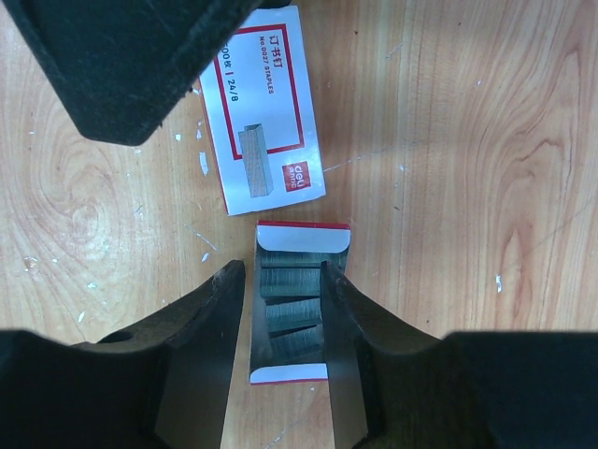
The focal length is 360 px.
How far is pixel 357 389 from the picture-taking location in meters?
0.063

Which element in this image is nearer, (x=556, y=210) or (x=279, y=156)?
(x=279, y=156)

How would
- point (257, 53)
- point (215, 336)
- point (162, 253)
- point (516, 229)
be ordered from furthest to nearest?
point (516, 229) → point (162, 253) → point (257, 53) → point (215, 336)

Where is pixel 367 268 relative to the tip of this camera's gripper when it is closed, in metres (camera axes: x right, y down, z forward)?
(0.039, 0.002, 0.016)

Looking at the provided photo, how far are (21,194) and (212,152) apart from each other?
71 mm

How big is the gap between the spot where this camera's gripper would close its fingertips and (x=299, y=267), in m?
0.008

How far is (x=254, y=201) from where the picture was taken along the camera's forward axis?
0.449 feet

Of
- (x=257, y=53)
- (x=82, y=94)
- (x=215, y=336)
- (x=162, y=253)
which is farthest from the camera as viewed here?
(x=162, y=253)

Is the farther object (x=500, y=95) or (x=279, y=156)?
(x=500, y=95)

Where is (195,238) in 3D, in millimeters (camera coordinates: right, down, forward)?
(-41, 7, 148)

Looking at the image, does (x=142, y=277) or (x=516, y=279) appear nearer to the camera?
(x=142, y=277)

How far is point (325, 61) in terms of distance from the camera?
0.142 meters

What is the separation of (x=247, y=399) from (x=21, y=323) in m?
0.099

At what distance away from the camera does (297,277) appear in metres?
0.148

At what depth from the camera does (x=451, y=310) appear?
7.04 inches

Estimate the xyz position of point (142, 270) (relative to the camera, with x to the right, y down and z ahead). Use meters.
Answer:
(-0.062, 0.020, 0.146)

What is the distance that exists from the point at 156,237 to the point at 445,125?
130mm

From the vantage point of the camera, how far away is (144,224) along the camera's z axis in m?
0.143

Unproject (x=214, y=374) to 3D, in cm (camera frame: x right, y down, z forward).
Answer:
(-2.2, 4.1, 9.7)

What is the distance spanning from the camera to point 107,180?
137 millimetres

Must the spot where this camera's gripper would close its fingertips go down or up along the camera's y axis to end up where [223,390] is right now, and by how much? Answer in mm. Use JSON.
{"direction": "down", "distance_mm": 32}

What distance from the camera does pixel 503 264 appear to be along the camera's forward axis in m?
0.179

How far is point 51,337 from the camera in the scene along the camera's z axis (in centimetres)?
14.5

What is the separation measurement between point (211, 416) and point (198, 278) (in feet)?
0.218

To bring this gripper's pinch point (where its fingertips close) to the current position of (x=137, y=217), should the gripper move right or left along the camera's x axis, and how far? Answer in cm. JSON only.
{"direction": "left", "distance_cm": 5.5}

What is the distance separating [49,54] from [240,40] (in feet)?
0.265

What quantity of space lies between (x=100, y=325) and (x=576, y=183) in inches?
8.97
